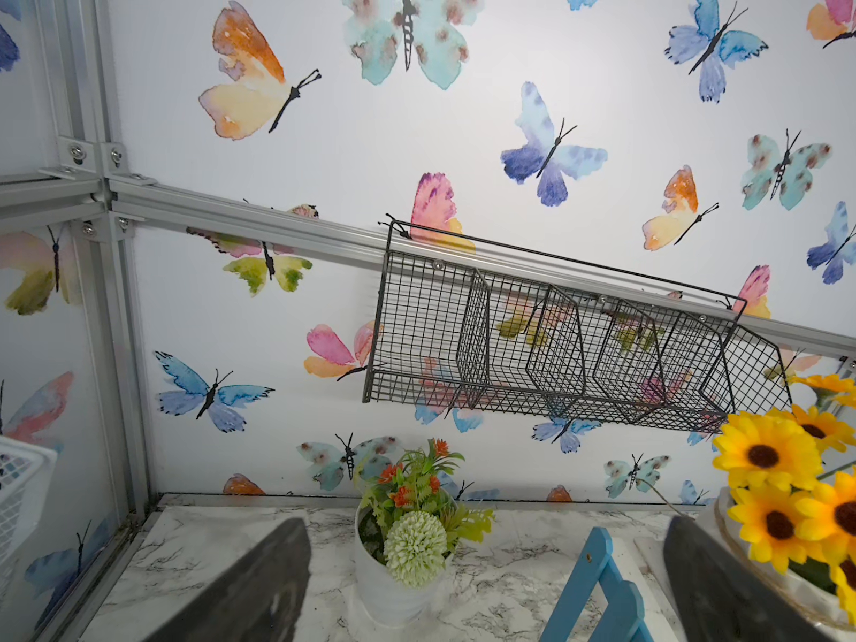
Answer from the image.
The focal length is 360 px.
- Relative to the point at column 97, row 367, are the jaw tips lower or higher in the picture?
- lower
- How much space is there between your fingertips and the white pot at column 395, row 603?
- roughly 40.8 cm
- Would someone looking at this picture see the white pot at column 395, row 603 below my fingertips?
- yes
